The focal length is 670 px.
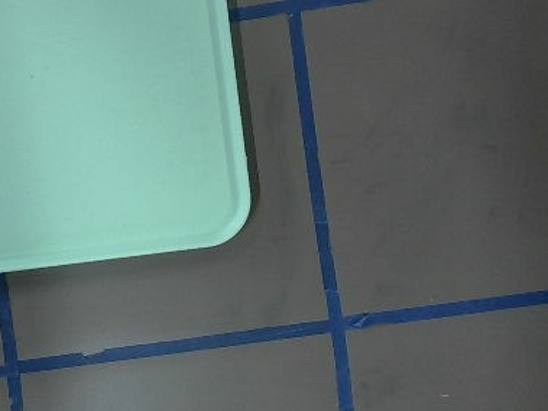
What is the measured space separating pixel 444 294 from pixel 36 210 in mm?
309

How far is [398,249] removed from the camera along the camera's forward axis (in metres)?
0.499

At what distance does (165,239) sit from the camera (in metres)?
0.496

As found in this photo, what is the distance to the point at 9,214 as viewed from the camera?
49.5 centimetres

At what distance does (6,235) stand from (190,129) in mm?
158

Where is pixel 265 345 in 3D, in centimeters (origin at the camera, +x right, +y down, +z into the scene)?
(-0.6, 10.4, 49.4)

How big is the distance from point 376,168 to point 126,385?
246 millimetres

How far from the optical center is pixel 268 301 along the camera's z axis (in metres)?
0.496

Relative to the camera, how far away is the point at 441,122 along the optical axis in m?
0.505

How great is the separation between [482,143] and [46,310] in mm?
346

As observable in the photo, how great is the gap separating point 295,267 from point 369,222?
6.4 centimetres

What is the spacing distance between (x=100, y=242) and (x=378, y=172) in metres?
0.212

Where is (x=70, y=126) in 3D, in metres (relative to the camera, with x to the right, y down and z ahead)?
(-0.152, -0.059, 0.500)

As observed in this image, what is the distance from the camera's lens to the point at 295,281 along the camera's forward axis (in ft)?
1.630

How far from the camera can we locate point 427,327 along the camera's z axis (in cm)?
49.6

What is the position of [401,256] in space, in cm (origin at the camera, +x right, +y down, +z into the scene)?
(9.4, 3.8, 49.9)

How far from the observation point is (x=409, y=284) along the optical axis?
498 mm

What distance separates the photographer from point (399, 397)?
49.3 centimetres
